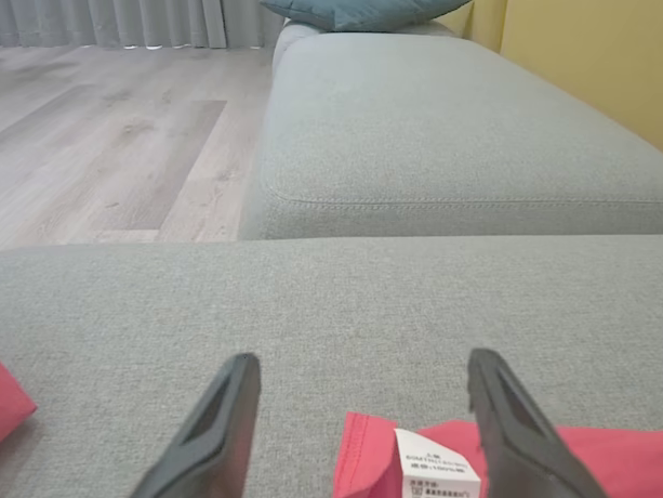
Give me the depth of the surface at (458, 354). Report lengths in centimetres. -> around 26 cm
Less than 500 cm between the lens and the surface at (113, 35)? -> yep
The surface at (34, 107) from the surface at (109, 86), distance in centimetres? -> around 42 cm
